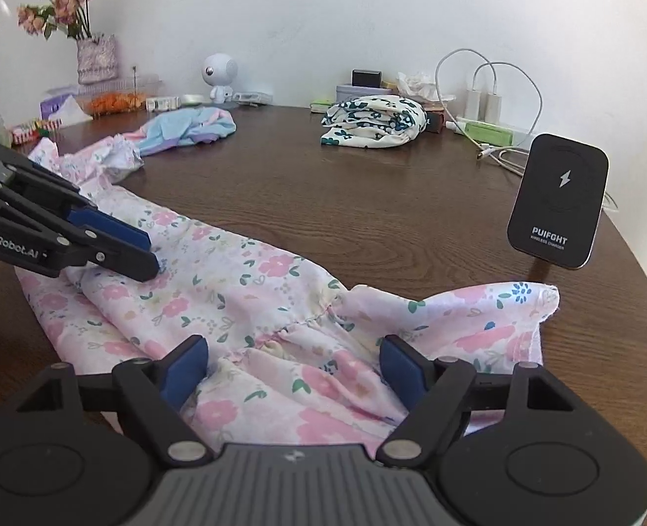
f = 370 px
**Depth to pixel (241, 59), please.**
It's roughly 77.8 centimetres from the lens.

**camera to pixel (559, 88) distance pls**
I'd estimate 54.5 centimetres.

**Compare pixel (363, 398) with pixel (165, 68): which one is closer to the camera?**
The nearer one is pixel (363, 398).

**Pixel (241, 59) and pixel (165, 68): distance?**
~26.6 centimetres

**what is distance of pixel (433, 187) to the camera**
Its depth is about 36.9 centimetres.

